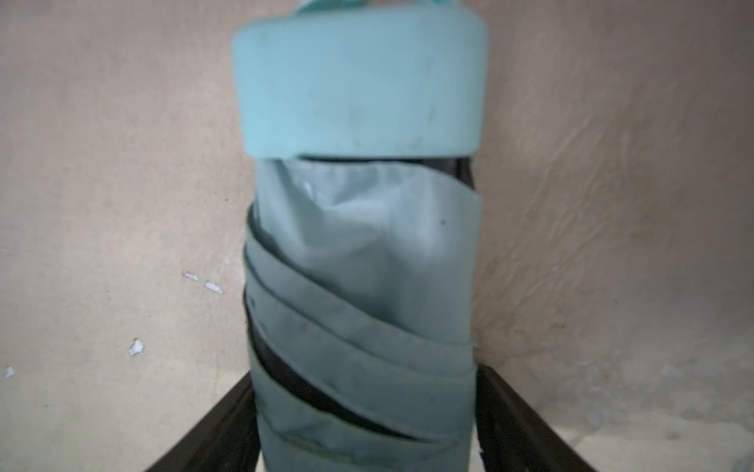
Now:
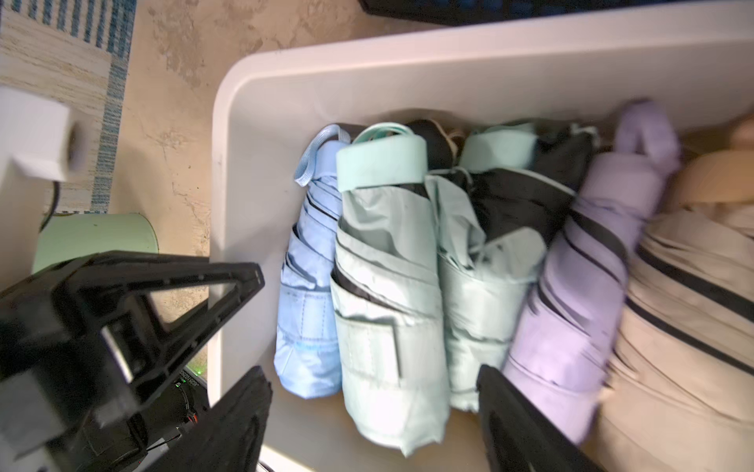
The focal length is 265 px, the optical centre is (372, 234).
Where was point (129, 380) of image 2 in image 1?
out of view
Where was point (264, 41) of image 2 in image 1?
out of view
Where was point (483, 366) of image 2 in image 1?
moved
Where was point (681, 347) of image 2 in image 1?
out of view
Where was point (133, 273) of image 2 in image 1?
moved
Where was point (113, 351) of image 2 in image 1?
out of view
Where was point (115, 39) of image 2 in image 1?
out of view
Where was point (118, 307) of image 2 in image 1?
moved
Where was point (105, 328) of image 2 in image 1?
out of view
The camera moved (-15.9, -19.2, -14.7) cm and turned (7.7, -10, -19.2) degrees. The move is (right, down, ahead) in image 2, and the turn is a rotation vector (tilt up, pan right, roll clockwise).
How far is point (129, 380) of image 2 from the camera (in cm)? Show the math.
In image 1: out of view, so can't triangulate
Estimated depth: about 11.6 cm
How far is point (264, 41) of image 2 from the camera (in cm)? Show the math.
In image 1: out of view, so can't triangulate
Estimated depth: about 31.5 cm
